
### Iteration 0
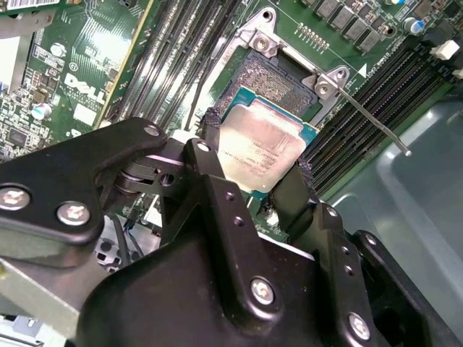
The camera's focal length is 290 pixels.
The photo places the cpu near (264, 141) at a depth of 0.140 meters.

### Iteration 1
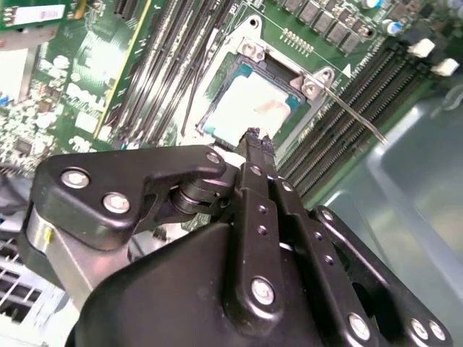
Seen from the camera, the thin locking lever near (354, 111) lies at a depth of 0.191 meters.
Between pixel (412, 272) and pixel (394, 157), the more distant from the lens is pixel (394, 157).
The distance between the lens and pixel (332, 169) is 0.217 meters.
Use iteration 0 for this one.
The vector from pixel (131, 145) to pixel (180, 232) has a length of 0.033 meters.
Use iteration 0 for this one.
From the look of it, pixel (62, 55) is 0.170 meters from the camera.
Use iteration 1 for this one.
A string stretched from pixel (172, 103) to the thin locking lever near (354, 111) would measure 0.122 meters.
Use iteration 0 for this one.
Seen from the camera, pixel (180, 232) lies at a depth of 0.093 meters.
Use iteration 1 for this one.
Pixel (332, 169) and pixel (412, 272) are 0.092 meters apart.
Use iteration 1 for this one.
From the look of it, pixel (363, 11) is 0.163 meters from the camera.
